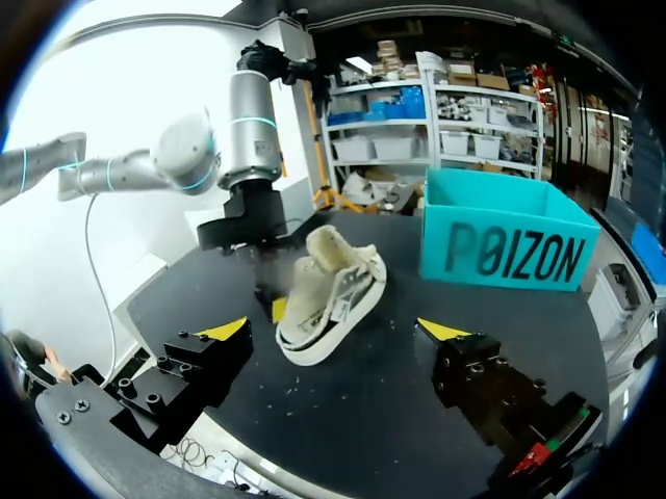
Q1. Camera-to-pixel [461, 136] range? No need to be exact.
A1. 1.67 metres

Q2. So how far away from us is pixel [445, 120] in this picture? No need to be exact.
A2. 1.66 metres

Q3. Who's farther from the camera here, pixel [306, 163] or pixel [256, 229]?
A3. pixel [306, 163]

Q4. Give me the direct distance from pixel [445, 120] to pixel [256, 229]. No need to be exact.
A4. 2.18 metres

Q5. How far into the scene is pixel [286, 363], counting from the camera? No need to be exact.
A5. 0.29 metres

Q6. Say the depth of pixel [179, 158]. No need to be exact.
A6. 0.24 metres

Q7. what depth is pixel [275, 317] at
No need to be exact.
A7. 0.29 metres

